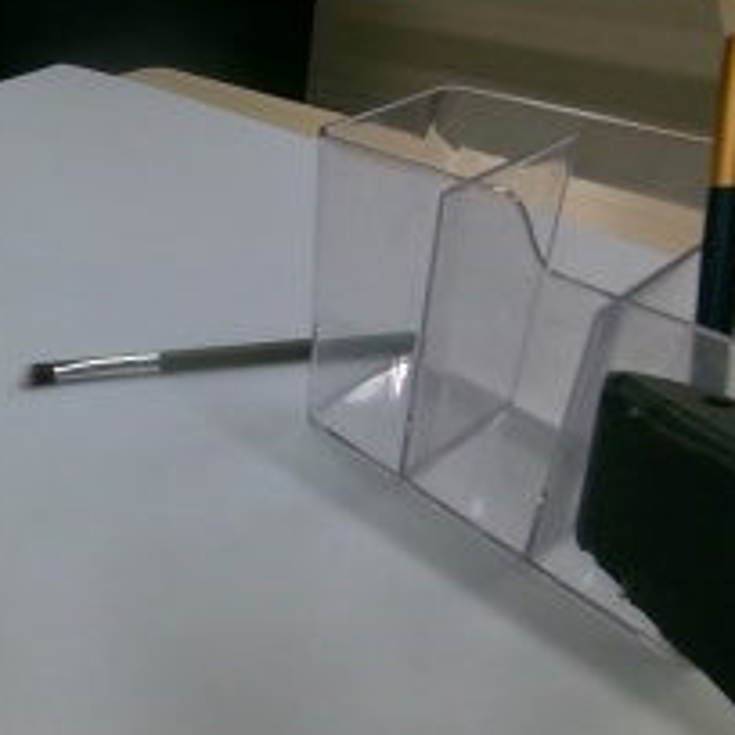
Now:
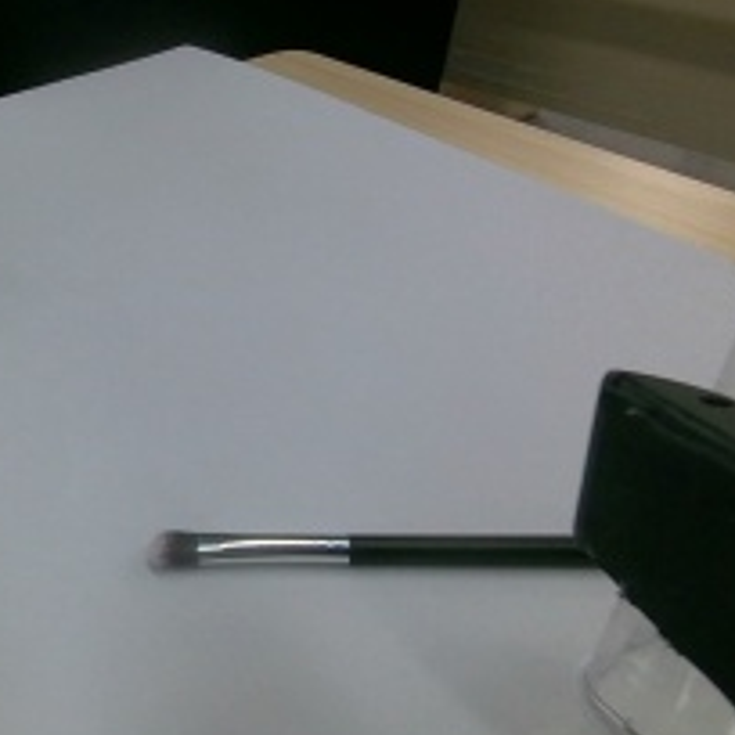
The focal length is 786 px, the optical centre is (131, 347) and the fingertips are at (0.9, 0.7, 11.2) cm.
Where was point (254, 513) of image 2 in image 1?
[96, 350]
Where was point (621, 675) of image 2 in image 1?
[331, 408]
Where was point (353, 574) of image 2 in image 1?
[165, 377]
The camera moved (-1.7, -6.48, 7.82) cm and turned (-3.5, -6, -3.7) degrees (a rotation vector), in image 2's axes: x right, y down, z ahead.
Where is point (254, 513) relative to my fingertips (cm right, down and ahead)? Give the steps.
Match in image 1: (96, 350)
Lens distortion: small
Corrected for the turn = (96, 350) rotated by (3.5, 6, 3.7) degrees = (180, 302)
Disparity in y = 302 - 513 = -211 px
Pixels from centre = 302 - 347 = -45 px
Depth = (focal length × move down - pixels from centre × move ahead) / disparity = (786 × (-6.48) - (-45) × 7.82) / (-211) = (-5093.28 - (-351.9)) / (-211) = -4741.38 / (-211) = 22.5 cm
Right of the camera = (x - centre x) × depth / focal length = (254 - 131) × 22.5 / 786 = 3.5 cm
Down from the camera = (y - centre y) × depth / focal length = (513 - 347) × 22.5 / 786 = 4.8 cm
From the fingertips = (right, down, depth) - fingertips = (3.5, 4.8, 22.5) - (0.9, 0.7, 11.2) = (2.6, 4.1, 11.3) cm
If I closed now, would that point be between the fingertips? no
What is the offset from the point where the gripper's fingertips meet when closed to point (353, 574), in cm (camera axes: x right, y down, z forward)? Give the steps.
Match in image 1: (165, 377)
Lens distortion: small
Corrected for the turn = (165, 377) rotated by (3.5, 6, 3.7) degrees = (248, 334)
Disparity in y = 334 - 574 = -240 px
Pixels from centre = 334 - 347 = -13 px
Depth = (focal length × move down - pixels from centre × move ahead) / disparity = (786 × (-6.48) - (-13) × 7.82) / (-240) = (-5093.28 - (-101.66)) / (-240) = -4991.62 / (-240) = 20.8 cm
Right of the camera = (x - centre x) × depth / focal length = (353 - 131) × 20.8 / 786 = 5.9 cm
Down from the camera = (y - centre y) × depth / focal length = (574 - 347) × 20.8 / 786 = 6.0 cm
From the fingertips = (right, down, depth) - fingertips = (5.9, 6.0, 20.8) - (0.9, 0.7, 11.2) = (5.0, 5.3, 9.6) cm
If I closed now, would that point be between the fingertips? no
